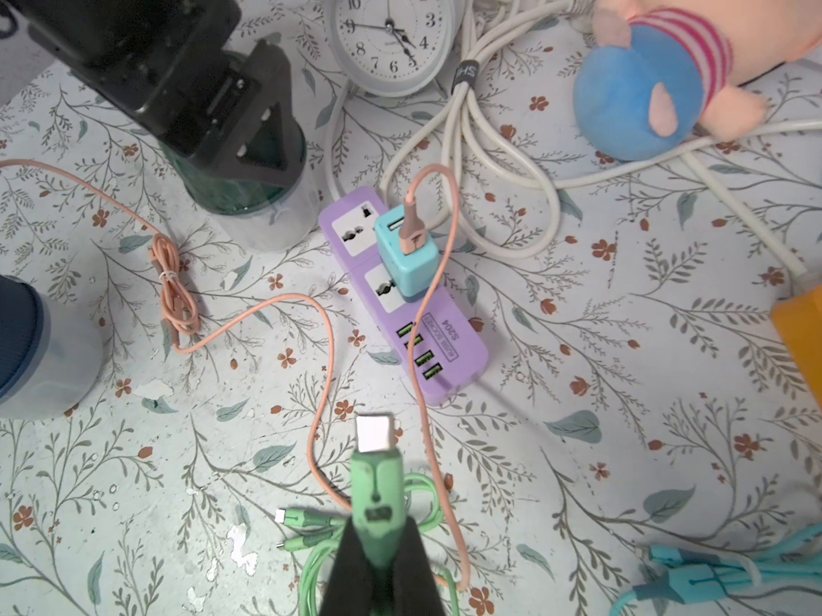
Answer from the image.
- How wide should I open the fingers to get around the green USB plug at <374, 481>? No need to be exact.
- 1 cm
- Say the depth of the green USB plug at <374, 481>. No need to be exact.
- 8 cm
